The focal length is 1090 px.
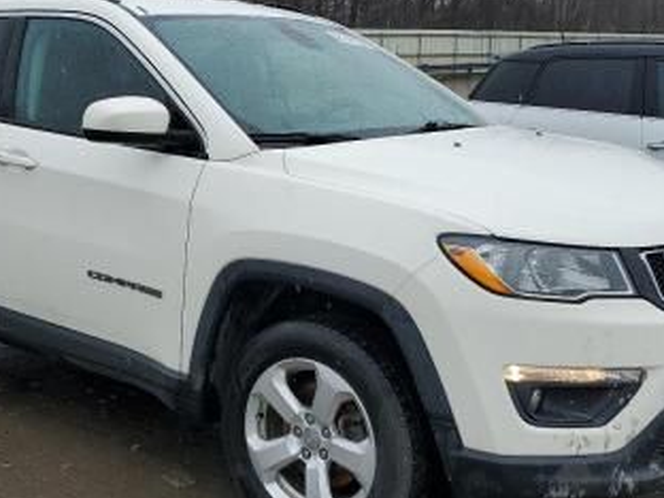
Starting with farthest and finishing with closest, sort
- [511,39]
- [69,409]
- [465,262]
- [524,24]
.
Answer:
[524,24]
[511,39]
[69,409]
[465,262]

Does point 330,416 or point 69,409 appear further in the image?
point 69,409

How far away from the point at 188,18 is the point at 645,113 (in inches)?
181

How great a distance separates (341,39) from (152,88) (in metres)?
1.18

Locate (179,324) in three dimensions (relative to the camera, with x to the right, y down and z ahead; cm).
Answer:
(-53, 26, 377)

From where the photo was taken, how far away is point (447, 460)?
3.19 m

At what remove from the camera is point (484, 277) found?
10.1 feet

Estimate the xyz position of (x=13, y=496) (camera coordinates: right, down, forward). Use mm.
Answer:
(-1188, 926, 4026)

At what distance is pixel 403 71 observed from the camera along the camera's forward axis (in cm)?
487

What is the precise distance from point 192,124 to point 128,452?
1.51 m

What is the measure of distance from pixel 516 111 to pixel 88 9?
15.8 feet

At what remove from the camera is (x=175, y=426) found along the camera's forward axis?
15.8 ft

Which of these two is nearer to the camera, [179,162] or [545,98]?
[179,162]

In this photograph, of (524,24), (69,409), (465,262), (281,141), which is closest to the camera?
(465,262)

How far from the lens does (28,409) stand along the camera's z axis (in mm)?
4991

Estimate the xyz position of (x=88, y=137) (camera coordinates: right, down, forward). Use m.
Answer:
(-0.84, -0.38, 3.73)

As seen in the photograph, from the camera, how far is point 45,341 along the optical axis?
4.29 meters

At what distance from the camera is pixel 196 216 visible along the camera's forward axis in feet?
12.0

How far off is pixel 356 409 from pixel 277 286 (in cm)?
47

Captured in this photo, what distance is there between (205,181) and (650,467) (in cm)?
167

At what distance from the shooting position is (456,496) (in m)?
3.23

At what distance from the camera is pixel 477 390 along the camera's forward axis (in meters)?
3.11
